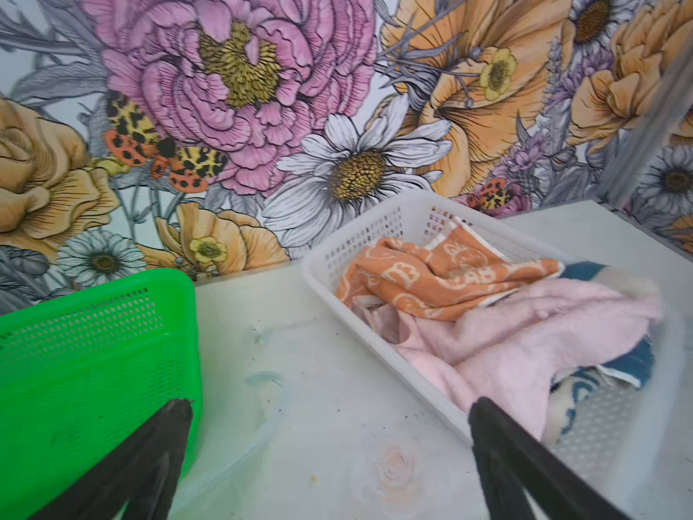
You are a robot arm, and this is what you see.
Of the spot at [197, 144] and the spot at [550, 338], the one nearer the lens is the spot at [550, 338].
From the camera's viewpoint, the closer of the spot at [480, 437] and the spot at [508, 270] is the spot at [480, 437].
Along the camera's viewing axis, the spot at [587, 37] is forty-five centimetres out.
The scene depth at the spot at [232, 281] is fifty-one centimetres.
The spot at [658, 272] is at a depth of forty-nine centimetres.
Going straight from the spot at [658, 272] to the spot at [480, 437] covers sixty centimetres.
